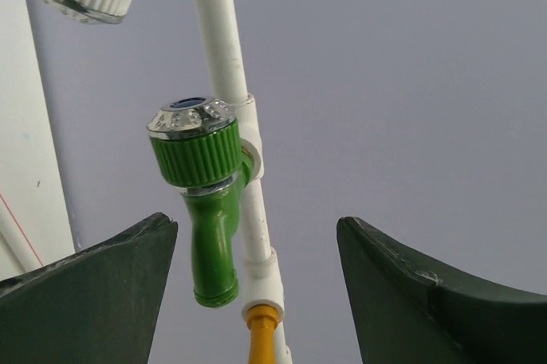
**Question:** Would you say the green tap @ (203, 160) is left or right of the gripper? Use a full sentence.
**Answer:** Compared with the jaws, the green tap @ (203, 160) is off to the left.

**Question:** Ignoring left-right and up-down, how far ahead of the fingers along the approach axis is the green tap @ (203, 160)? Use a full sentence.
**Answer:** Projected onto the approach axis, the distance from the fingertips to the green tap @ (203, 160) comes to 13 mm.

